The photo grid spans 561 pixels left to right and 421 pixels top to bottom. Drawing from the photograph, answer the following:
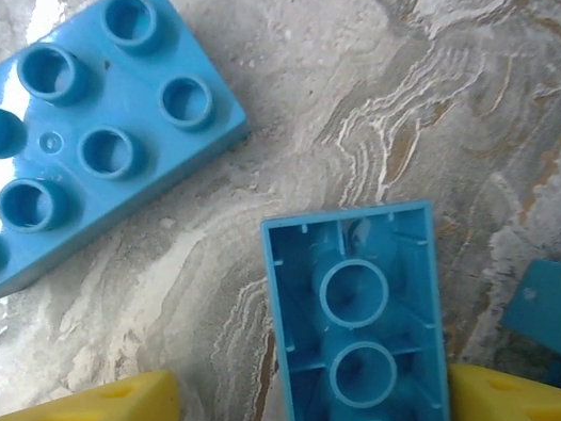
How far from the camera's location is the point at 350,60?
0.098 meters

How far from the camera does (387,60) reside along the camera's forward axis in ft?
0.322

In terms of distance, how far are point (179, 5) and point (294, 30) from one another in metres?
0.026

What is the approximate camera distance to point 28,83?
0.071 m

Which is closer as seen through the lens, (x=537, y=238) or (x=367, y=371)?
(x=367, y=371)

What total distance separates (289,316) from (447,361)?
47 mm

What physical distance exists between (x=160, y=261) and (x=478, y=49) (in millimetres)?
91

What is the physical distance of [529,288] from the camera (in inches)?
3.85

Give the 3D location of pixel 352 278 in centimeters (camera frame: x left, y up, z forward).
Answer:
(-1.5, -1.4, 8.3)

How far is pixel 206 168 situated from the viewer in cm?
9.6

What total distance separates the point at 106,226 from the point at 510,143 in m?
0.096

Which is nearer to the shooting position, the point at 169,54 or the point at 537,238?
the point at 169,54

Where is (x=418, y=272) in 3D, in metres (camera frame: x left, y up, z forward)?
(-0.027, -0.012, 0.079)

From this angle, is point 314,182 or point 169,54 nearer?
point 169,54

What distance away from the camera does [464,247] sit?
0.101m

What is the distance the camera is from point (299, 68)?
97mm

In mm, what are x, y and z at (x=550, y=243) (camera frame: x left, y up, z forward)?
(-69, -8, 102)

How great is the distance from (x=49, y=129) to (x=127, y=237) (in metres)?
0.029

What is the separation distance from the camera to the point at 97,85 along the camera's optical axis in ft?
0.248

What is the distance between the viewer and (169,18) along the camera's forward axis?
76 millimetres

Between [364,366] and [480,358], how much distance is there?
0.040 metres
